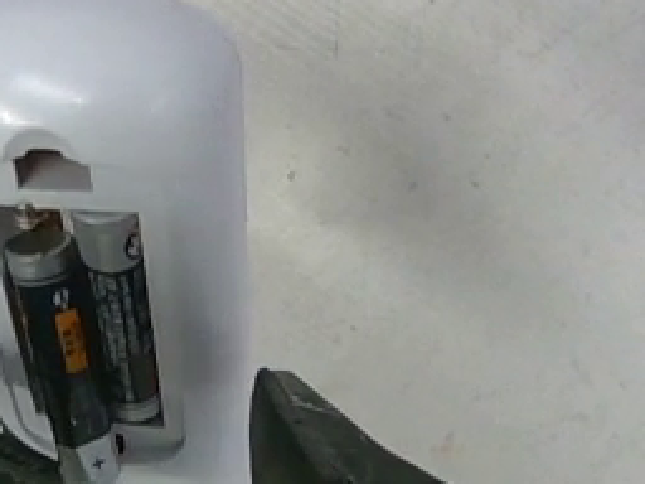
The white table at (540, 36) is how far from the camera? Close to 0.318 m.
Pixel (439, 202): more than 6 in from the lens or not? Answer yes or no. yes
